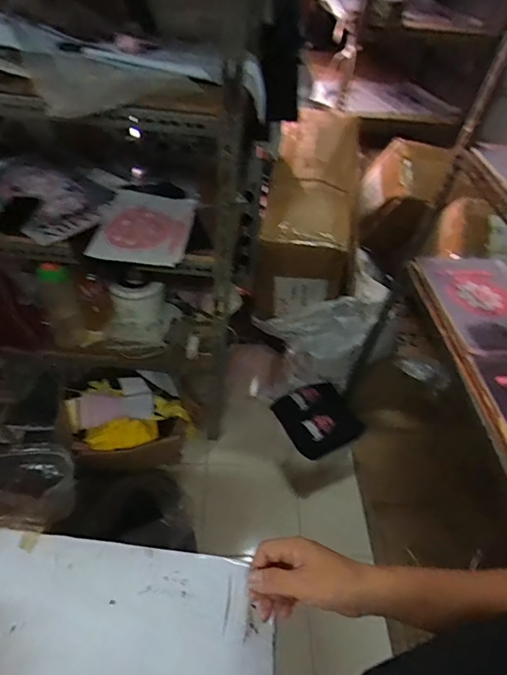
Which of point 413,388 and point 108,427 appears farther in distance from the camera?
point 413,388

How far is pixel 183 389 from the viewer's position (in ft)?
5.22

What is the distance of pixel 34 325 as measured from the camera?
124.6cm

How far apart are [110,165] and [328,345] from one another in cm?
94.1

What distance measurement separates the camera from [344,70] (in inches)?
97.41

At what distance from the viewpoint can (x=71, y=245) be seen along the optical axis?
3.526 feet

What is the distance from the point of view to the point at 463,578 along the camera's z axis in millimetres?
430

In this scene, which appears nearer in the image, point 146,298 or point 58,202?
point 58,202

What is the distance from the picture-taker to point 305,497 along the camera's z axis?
1533 millimetres

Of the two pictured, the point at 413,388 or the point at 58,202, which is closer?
the point at 58,202

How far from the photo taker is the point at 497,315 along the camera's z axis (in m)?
1.24

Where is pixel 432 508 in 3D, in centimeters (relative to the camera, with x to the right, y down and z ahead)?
(59.8, 57.1, 150.8)

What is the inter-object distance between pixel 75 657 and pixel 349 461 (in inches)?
48.45

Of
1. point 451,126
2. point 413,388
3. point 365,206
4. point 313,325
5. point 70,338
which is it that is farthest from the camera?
point 451,126

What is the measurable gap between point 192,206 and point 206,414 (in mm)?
783

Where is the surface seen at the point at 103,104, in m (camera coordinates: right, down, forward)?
(-0.301, -0.468, 0.905)

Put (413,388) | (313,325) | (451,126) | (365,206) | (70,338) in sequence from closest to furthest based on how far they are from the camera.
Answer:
(70,338), (313,325), (413,388), (365,206), (451,126)

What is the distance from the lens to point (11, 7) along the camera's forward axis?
1.23 m

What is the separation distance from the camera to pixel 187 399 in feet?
5.34

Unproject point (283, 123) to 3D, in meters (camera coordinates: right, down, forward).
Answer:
(0.098, -0.690, 1.454)

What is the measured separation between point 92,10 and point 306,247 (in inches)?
33.32

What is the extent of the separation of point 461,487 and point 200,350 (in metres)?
0.97

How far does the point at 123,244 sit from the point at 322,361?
78.9cm
